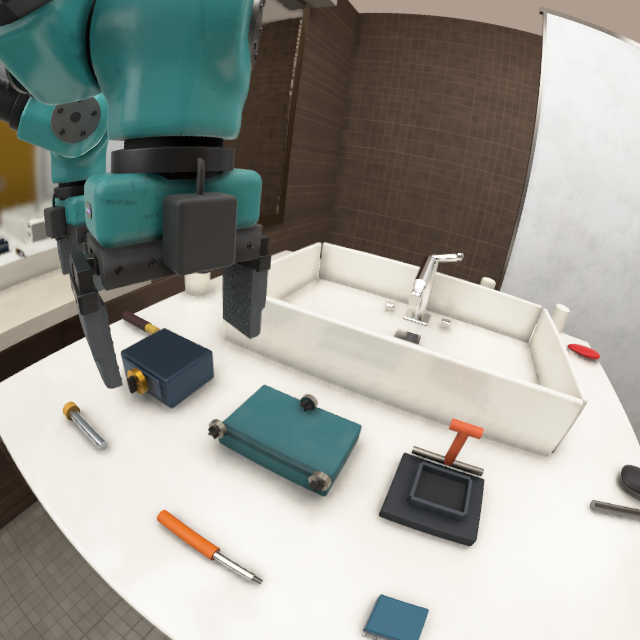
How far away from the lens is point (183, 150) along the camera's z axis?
12.7 centimetres

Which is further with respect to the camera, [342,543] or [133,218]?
[342,543]

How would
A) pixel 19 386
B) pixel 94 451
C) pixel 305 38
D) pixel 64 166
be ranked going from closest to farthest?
pixel 64 166 < pixel 94 451 < pixel 19 386 < pixel 305 38

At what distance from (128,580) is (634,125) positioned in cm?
216.8

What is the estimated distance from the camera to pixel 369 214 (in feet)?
8.632

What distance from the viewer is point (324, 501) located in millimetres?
370

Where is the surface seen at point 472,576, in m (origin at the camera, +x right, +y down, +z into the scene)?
(0.179, 0.301, 0.275)

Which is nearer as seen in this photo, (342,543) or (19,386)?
(342,543)

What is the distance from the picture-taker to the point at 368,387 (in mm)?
558

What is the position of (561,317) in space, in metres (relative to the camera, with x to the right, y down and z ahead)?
(0.735, -0.008, 0.816)

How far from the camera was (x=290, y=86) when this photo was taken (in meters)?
1.601

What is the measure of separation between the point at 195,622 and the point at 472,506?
355 mm

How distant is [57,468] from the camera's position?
0.319 meters

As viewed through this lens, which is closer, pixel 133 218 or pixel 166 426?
pixel 133 218

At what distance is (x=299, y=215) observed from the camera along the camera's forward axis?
227.4 cm

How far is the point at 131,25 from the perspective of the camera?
8.5 cm

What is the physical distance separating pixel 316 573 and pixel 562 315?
0.955 metres

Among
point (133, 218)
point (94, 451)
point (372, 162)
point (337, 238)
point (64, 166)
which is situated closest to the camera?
point (133, 218)

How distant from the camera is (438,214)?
2383mm

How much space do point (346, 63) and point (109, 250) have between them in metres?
2.823

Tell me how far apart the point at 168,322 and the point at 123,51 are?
0.676 m

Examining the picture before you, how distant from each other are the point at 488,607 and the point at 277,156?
80.58 inches

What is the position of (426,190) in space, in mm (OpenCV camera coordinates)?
(833, -1013, 2351)
